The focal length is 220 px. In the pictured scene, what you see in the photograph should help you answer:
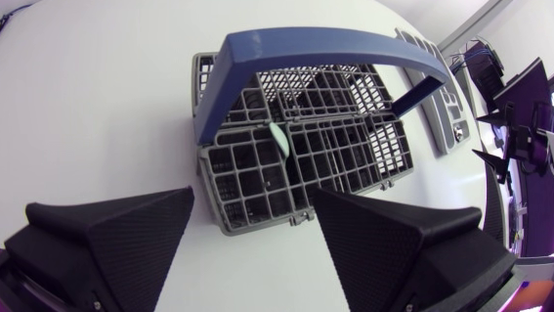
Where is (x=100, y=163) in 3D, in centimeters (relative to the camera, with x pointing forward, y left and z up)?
(21.0, 21.6, -1.5)

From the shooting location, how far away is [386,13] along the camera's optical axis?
61.4cm

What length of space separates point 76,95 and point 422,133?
684 mm

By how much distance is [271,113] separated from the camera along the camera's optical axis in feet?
0.575

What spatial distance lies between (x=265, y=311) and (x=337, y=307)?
114 mm

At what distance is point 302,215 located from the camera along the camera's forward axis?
16.1 centimetres

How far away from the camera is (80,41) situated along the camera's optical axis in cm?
22.6

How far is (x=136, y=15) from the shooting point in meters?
0.277

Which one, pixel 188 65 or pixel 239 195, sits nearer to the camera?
pixel 239 195

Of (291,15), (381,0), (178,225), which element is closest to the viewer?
(178,225)

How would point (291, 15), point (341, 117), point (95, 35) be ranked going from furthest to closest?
point (291, 15), point (95, 35), point (341, 117)

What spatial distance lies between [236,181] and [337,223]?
81 mm

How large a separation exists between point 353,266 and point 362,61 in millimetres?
92

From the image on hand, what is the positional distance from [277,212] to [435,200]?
450mm

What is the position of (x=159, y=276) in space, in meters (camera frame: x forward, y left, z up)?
(0.070, 0.045, -0.050)

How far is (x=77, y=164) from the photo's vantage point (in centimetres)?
19.6

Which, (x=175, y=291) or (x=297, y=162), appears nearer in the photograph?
(x=297, y=162)

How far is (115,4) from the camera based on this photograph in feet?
0.873

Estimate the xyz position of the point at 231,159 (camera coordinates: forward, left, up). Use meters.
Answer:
(0.152, 0.032, -0.003)

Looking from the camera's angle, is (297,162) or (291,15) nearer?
(297,162)

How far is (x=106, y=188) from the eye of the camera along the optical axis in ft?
0.677

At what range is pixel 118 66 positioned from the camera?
247 millimetres
